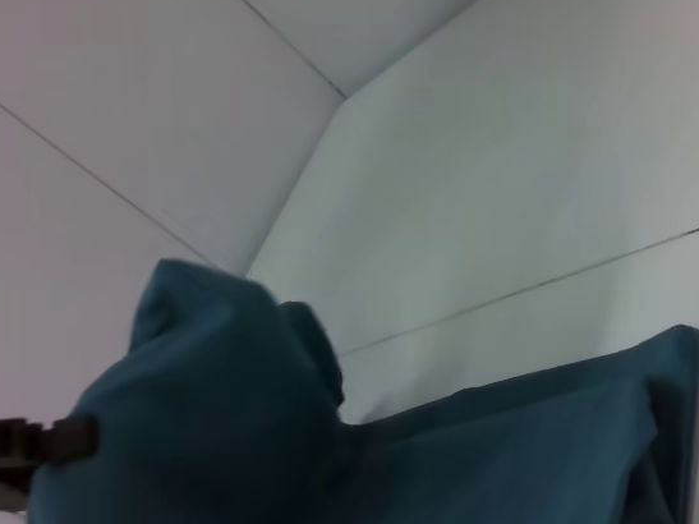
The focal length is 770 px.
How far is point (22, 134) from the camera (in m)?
0.945
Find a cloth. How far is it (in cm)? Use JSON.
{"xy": [228, 470], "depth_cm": 45.5}
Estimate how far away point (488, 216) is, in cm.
63.4
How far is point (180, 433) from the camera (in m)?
0.434
